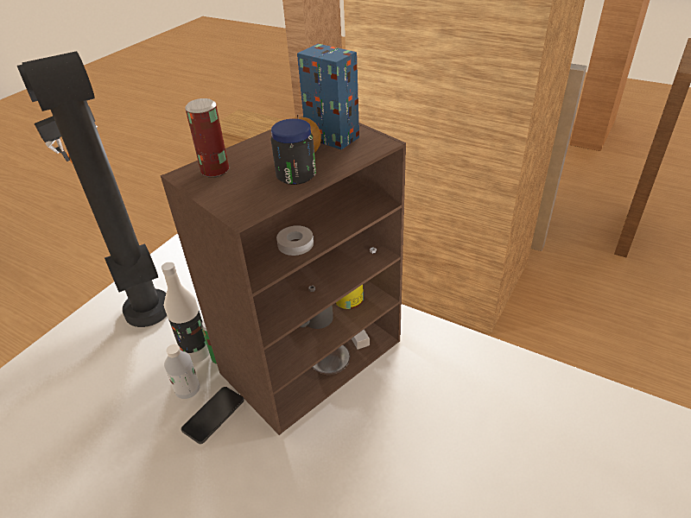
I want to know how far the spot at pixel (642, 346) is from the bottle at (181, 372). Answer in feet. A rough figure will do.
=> 7 feet
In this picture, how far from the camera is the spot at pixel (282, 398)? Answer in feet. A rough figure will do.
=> 4 feet
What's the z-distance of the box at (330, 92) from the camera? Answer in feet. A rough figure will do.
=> 3 feet
